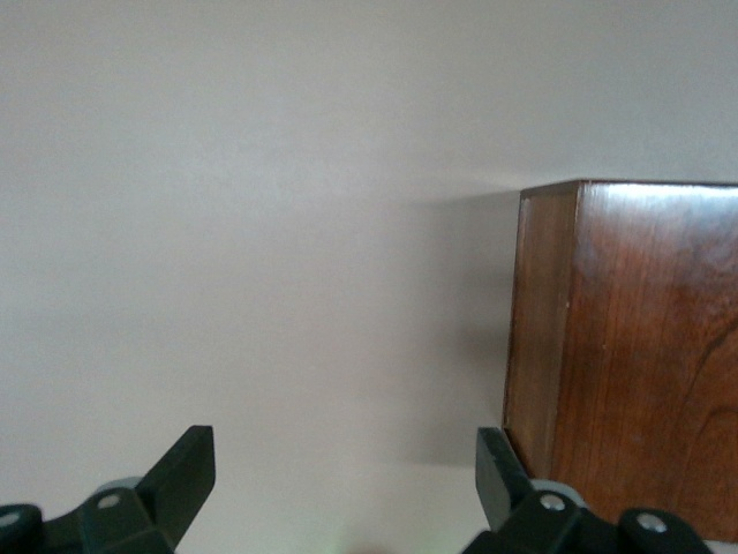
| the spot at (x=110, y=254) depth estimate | 65.4cm |
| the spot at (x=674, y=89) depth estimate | 56.3cm |
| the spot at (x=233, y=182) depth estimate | 62.4cm |
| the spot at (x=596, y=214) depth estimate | 39.2cm |
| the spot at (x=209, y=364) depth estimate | 66.8cm |
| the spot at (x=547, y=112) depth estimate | 57.9cm |
